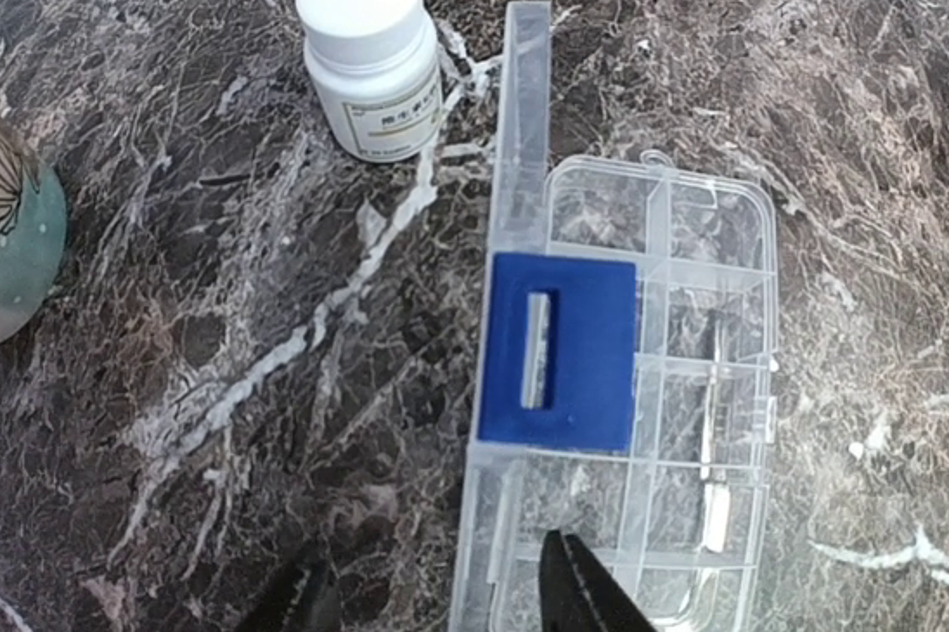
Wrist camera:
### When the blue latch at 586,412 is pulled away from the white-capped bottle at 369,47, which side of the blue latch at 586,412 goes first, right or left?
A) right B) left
A

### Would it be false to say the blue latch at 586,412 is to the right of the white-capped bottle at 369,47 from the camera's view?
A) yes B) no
B

